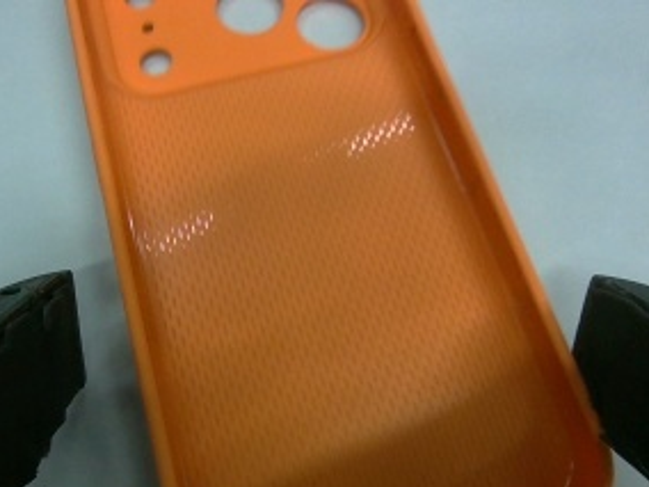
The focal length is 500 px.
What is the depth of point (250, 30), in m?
0.121
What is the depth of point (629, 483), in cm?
8.1
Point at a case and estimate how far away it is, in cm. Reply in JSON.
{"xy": [332, 284], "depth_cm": 10.2}
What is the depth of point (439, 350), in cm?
9.7
